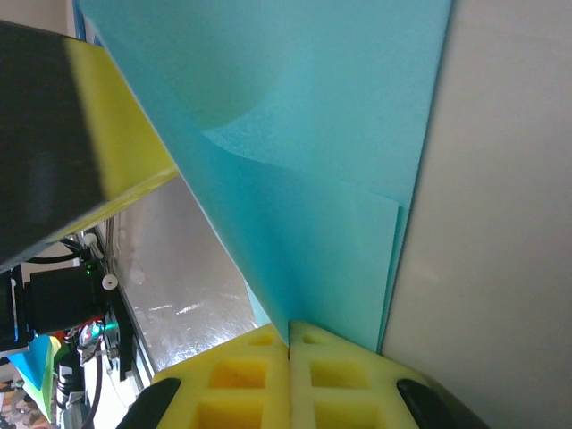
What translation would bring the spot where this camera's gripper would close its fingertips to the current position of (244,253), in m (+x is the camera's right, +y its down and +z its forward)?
(-0.012, -0.023, 0.002)

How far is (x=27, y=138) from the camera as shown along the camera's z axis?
77mm

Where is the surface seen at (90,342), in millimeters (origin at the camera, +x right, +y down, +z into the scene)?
(-195, 129, 351)

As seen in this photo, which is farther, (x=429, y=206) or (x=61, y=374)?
(x=61, y=374)

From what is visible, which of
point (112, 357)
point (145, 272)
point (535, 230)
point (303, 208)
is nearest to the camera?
point (535, 230)

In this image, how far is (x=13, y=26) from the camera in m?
0.073

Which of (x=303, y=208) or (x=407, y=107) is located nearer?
(x=407, y=107)

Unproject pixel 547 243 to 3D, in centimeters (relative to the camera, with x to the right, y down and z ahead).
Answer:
(3.9, 0.4, 5.2)

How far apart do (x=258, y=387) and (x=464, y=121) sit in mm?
64

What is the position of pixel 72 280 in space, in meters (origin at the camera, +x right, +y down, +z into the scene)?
(-0.209, 0.065, 0.344)

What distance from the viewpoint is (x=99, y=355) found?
0.419 m

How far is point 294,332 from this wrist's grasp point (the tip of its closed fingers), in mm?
13

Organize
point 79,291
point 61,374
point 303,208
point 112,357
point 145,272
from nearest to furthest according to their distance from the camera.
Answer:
point 303,208
point 145,272
point 112,357
point 79,291
point 61,374

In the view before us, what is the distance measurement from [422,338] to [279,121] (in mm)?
60

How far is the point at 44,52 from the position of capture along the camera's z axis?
0.246 feet

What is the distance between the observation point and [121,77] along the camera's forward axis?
8.2 centimetres

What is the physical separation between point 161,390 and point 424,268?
0.053m

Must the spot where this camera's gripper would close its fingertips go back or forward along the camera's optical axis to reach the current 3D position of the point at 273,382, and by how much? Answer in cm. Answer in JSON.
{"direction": "back", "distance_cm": 3.1}

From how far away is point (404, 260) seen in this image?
7.0cm

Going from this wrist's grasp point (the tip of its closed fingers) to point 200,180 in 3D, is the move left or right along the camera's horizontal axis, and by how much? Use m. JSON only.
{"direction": "left", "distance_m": 0.023}

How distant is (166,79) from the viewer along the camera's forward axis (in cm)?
8.7

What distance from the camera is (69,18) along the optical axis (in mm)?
433

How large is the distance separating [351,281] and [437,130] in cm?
3.8

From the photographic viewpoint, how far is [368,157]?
0.241 feet

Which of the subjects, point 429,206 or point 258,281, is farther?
point 258,281

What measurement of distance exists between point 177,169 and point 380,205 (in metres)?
0.053

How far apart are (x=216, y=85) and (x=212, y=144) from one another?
0.015 meters
